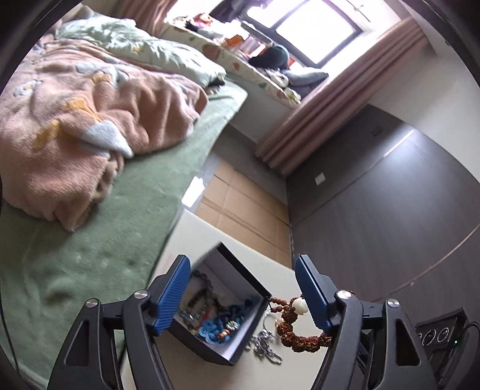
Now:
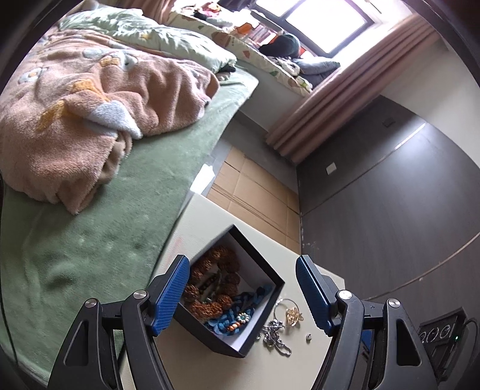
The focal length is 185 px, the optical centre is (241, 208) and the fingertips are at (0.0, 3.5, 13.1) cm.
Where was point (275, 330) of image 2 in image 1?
[265, 340]
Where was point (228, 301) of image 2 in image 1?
[217, 312]
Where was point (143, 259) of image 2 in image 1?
[137, 275]
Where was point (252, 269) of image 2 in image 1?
[239, 283]
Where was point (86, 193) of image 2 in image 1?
[82, 212]
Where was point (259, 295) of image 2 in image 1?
[247, 306]
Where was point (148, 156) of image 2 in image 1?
[139, 175]
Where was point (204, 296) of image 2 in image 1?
[194, 308]
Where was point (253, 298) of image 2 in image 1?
[242, 310]
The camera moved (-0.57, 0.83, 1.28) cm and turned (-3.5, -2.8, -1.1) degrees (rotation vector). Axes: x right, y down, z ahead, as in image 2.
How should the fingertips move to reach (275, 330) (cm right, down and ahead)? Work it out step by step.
Match in image 1: (265, 340)
Lens distortion: too large to triangulate
Depth by eye ≈ 23.2 cm
Right of the camera ≈ 5.1 cm
Down from the camera ≈ 18.4 cm
From the fingertips = (right, down, depth) - fingertips = (5.1, 18.4, 23.2) - (0.0, 3.5, 13.1) = (5.1, 14.9, 10.1) cm
Between the fingers? no
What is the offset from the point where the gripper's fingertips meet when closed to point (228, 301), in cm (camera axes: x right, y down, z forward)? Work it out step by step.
Match in image 1: (217, 312)
Lens distortion: too large to triangulate
Depth by eye ≈ 19.4 cm
Right of the camera ≈ -1.5 cm
Down from the camera ≈ 10.7 cm
From the fingertips = (right, down, depth) - fingertips = (-1.5, 10.7, 19.4) - (0.0, 3.5, 13.1) = (-1.5, 7.2, 6.3) cm
Between the fingers? no
